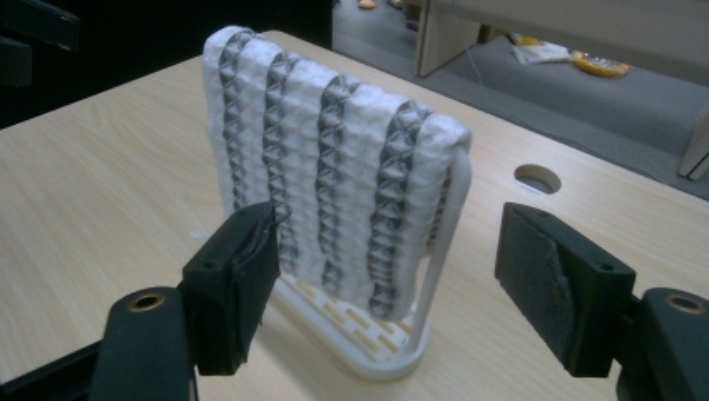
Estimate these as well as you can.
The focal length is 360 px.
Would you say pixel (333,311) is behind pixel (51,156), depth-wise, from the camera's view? nope
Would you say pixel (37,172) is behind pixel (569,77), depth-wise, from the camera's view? nope
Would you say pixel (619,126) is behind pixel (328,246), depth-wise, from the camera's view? yep
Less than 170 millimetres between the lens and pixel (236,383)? nope
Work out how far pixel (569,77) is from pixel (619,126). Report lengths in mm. approx. 442 millimetres
